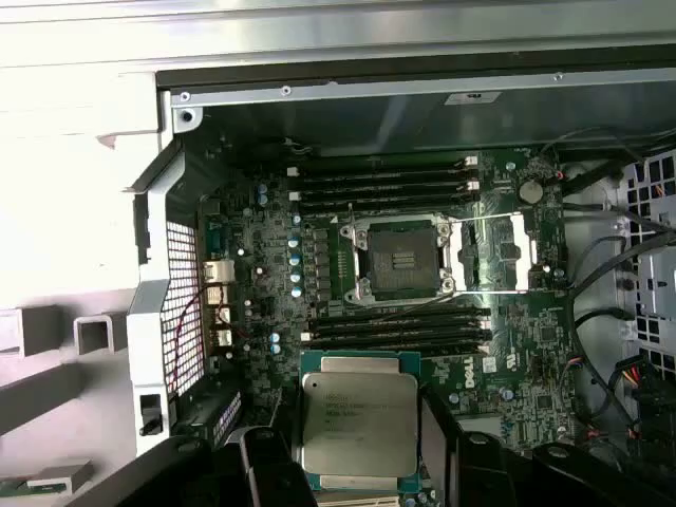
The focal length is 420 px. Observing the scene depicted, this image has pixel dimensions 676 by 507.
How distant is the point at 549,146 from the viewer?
352 millimetres

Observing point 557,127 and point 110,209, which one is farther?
point 110,209

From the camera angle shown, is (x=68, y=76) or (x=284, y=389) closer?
(x=284, y=389)

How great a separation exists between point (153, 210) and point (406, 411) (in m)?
0.161

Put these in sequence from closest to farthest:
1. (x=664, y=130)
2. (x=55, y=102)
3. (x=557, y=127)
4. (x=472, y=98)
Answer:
(x=472, y=98) → (x=557, y=127) → (x=664, y=130) → (x=55, y=102)

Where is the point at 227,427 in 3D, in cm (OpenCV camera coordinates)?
(-7.6, 11.7, 29.3)

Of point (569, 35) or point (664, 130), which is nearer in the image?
point (664, 130)

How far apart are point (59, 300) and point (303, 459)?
313 millimetres

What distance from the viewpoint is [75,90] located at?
37.1 centimetres

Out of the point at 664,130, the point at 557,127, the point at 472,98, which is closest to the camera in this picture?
the point at 472,98

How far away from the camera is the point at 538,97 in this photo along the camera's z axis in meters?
0.233

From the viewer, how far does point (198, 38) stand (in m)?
0.381

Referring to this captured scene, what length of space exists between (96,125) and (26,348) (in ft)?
0.732

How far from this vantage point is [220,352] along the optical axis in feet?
1.127

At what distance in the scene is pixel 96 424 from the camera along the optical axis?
35.8cm

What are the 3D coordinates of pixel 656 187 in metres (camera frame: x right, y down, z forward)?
(0.260, -0.060, 0.335)

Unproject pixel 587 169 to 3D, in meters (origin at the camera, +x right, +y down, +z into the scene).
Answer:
(0.229, -0.084, 0.376)

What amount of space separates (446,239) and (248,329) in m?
0.182

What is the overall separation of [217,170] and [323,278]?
4.83 inches

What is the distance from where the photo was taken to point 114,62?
377 mm

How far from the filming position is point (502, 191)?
359 mm

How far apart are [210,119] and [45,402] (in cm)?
25.8

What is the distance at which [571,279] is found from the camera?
1.127ft
